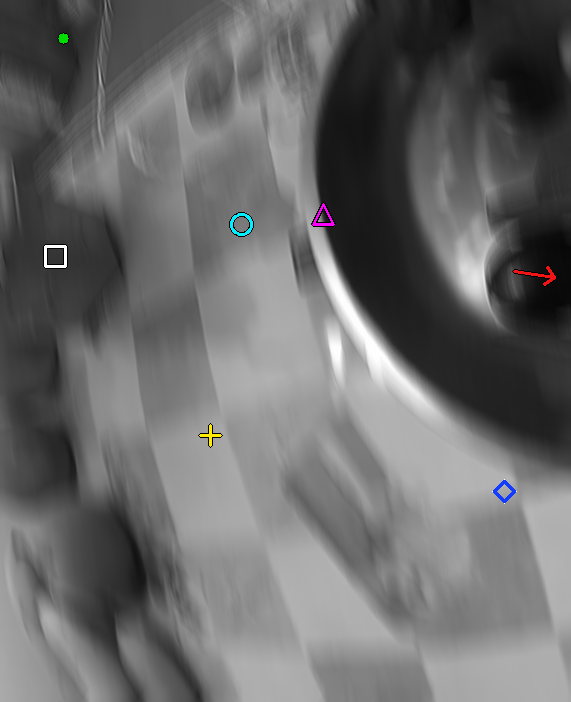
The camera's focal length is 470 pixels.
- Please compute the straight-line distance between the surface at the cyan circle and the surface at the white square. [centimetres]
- 11 centimetres.
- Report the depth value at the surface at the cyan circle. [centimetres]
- 22 centimetres.
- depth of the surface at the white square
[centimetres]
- 24 centimetres.
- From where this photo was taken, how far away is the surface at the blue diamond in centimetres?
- 15 centimetres.
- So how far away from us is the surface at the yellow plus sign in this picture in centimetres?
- 23 centimetres.
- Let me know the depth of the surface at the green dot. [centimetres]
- 39 centimetres.
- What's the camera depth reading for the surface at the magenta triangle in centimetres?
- 16 centimetres.
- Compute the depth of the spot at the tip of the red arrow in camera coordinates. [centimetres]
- 9 centimetres.
